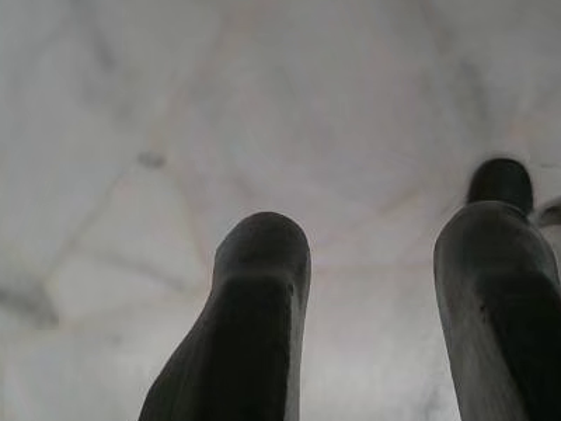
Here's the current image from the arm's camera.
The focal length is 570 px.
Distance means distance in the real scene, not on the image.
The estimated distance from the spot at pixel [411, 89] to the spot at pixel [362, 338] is 265 mm.
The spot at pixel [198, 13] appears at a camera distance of 613 mm.
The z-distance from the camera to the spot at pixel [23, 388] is 701 mm.
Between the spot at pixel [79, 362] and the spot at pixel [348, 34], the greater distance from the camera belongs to the spot at pixel [79, 362].
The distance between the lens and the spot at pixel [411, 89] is 569 mm.
